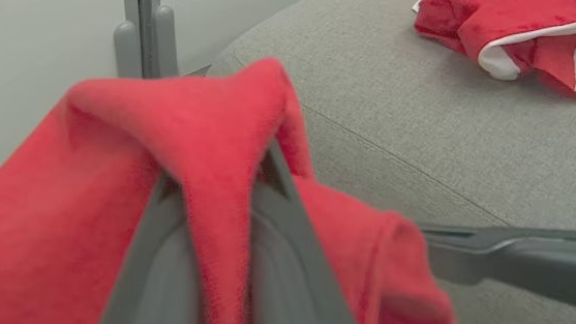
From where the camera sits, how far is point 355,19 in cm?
56.3

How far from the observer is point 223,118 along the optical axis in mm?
86

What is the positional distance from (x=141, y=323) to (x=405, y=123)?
1.345 feet

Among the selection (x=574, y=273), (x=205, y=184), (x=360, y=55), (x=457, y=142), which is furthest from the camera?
(x=360, y=55)

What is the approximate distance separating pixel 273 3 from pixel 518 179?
72.8 cm

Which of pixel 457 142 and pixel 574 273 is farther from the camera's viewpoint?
pixel 457 142

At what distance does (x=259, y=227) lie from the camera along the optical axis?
77 millimetres

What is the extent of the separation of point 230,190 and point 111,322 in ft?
0.079

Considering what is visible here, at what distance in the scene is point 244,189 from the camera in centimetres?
7.8

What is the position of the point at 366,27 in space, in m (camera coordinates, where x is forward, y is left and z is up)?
(0.550, -0.086, 0.147)

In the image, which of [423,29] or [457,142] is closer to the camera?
[457,142]

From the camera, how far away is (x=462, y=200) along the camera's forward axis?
0.414 metres

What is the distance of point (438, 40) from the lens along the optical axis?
0.524 metres

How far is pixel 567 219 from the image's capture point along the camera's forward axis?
394mm

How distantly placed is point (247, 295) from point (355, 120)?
39.7cm

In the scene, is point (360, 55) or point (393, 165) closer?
point (393, 165)

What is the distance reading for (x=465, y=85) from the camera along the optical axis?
478 mm

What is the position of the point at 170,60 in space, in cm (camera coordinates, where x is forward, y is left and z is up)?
(86.1, 20.6, 17.7)

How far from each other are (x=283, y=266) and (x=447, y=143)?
39.0 centimetres

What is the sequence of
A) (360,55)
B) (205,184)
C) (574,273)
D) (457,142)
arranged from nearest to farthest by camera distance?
1. (205,184)
2. (574,273)
3. (457,142)
4. (360,55)

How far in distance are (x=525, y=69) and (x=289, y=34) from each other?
232 mm

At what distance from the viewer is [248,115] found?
8.8cm

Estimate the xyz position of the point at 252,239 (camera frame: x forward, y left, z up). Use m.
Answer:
(0.077, 0.005, -0.011)
